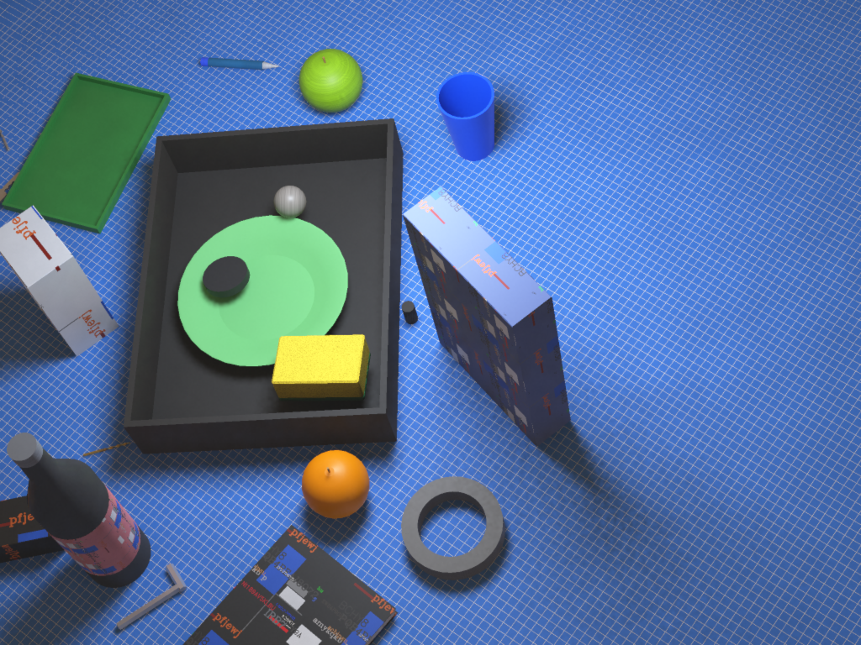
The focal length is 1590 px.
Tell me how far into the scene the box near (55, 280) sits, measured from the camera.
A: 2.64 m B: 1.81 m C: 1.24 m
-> B: 1.81 m
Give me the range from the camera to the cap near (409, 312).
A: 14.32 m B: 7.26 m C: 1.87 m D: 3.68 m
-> C: 1.87 m
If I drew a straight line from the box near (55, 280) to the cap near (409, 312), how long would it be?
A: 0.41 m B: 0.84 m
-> A: 0.41 m
